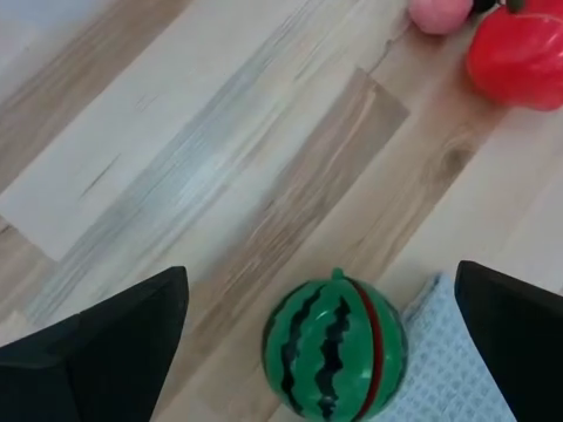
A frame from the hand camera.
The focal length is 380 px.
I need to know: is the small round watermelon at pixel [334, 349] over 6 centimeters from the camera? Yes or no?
yes
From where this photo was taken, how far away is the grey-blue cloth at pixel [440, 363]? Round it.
20 centimeters
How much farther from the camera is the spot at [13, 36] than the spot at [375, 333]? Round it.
5 centimeters
